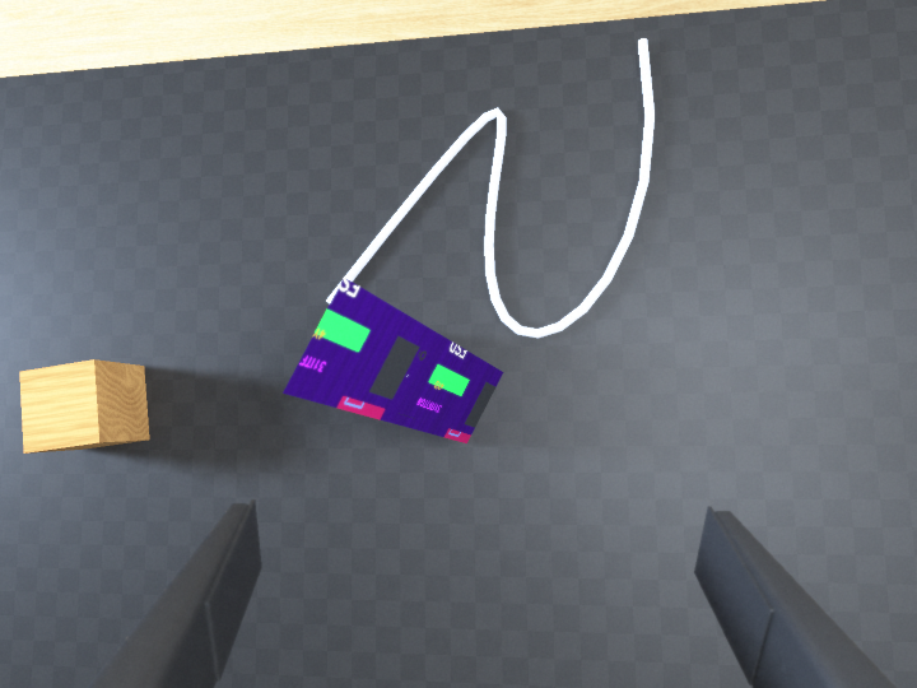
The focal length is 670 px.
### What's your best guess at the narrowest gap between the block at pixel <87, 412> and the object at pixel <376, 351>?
around 146 mm

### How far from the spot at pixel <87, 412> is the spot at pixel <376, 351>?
around 190 mm

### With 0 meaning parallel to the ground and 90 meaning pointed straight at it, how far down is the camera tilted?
around 80°

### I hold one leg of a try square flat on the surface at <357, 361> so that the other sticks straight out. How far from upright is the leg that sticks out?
around 73°

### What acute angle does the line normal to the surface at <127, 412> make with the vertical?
around 90°

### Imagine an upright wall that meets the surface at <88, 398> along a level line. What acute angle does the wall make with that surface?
around 90°

